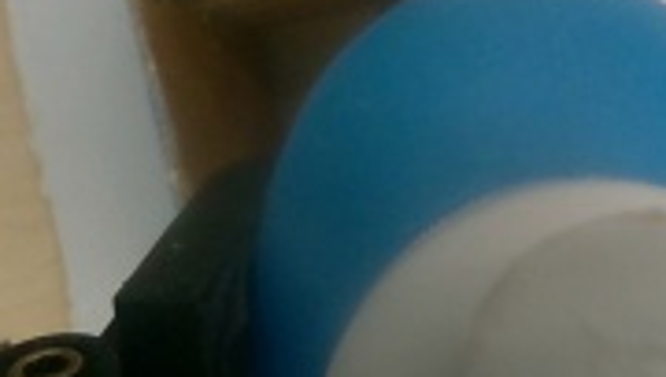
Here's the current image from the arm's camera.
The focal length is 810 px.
What distance separates point (79, 352) from the camera? Round it.
Roughly 8 centimetres from the viewpoint.

How far do you reckon point (90, 316) is from point (79, 352)? Round it.
Approximately 42 centimetres.

What's the distance from my viewpoint to point (608, 123)? Round it.
Roughly 8 centimetres from the viewpoint.

what is distance of point (98, 134) to the camera
Round it.
Maybe 47 centimetres.

What's the range from the camera to point (438, 142)? Round it.
Close to 8 centimetres.

which one closer to camera, point (90, 316) or point (575, 134)?
Looks like point (575, 134).

How far are point (575, 134) and point (98, 134) from each other? Round it.
Approximately 42 centimetres.

